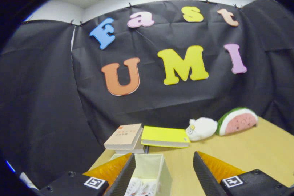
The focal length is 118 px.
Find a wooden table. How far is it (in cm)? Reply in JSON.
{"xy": [255, 151], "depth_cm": 38.8}
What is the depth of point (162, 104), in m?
0.907
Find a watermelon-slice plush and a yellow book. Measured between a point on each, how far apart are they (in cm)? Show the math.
Watermelon-slice plush: pixel (238, 121), depth: about 59.9 cm
Yellow book: pixel (164, 137), depth: about 61.9 cm
Gap across the image: about 45.1 cm
Depth gap = 61.9 - 59.9 = 2.0 cm
Distance = sqrt(gap across the image^2 + depth gap^2) = sqrt(45.1^2 + 2.0^2) = 45.1 cm
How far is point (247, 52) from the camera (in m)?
0.758
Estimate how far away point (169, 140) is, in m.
0.595
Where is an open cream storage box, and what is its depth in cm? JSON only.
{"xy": [164, 187], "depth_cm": 26.3}
